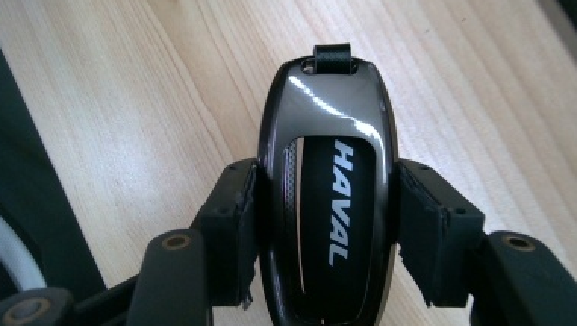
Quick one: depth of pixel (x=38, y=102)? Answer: The depth is 7.1 in.
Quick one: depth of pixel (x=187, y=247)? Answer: The depth is 2.7 in.
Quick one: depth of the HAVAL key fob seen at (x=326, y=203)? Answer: The depth is 3.5 in.
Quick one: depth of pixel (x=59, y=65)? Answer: The depth is 7.1 in.
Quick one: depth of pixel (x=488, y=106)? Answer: The depth is 6.1 in.
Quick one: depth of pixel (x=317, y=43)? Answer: The depth is 6.5 in.
